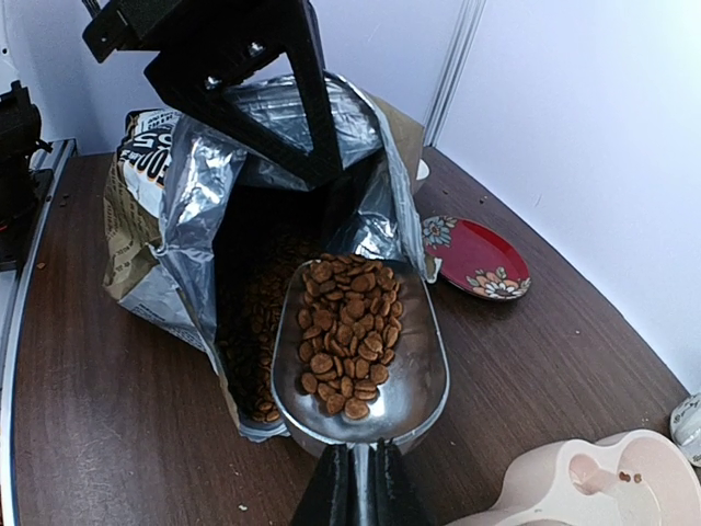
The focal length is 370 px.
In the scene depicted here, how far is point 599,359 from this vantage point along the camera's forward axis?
1.220 feet

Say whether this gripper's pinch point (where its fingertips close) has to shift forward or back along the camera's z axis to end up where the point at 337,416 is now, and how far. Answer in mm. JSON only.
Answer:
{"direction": "forward", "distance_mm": 32}

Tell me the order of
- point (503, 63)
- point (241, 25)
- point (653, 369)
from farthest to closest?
point (503, 63)
point (653, 369)
point (241, 25)

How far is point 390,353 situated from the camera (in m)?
0.143

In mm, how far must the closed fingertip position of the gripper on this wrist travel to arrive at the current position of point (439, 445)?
196

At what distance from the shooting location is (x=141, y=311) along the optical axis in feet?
0.698

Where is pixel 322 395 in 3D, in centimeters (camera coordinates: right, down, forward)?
(-1.2, 4.9, 12.9)

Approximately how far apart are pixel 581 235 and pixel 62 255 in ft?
2.347

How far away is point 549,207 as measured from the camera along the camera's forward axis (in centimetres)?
58.8

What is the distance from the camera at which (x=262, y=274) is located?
0.881 ft

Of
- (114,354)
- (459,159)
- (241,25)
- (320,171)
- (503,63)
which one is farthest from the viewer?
(459,159)

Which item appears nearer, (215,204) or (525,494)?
(215,204)

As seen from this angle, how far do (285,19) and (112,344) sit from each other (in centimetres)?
26.7

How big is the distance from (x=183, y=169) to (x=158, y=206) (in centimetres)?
2.8

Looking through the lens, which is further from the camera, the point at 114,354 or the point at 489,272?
the point at 489,272

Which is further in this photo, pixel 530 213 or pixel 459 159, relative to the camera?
pixel 459 159

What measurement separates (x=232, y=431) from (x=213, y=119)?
200 mm

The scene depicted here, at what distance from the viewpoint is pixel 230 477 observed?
0.663ft

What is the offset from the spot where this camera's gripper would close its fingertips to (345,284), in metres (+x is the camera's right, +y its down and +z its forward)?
(-0.006, -0.044, 0.068)

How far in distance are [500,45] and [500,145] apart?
20.7 cm

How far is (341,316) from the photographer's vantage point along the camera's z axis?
0.502 feet

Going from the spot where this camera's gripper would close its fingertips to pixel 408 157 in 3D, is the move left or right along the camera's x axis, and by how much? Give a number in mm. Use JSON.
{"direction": "right", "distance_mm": 20}

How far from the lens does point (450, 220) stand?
494 mm

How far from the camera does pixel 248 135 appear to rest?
0.451 ft

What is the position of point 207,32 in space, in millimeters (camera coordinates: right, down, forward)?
(-53, -82, 109)

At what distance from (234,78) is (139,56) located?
486 mm

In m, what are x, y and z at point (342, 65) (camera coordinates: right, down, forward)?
(-0.026, -0.358, 0.618)
